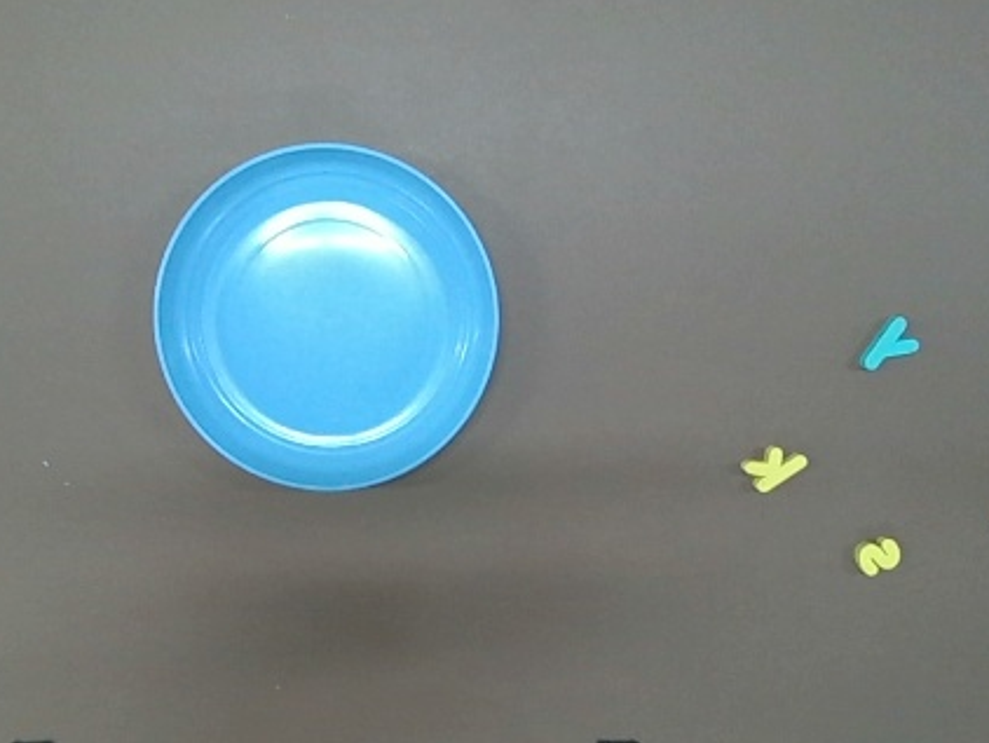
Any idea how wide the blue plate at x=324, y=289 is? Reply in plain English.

The blue plate at x=324, y=289: about 19.6 cm.

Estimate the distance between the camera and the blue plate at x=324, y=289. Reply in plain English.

I'd estimate 53.3 cm.

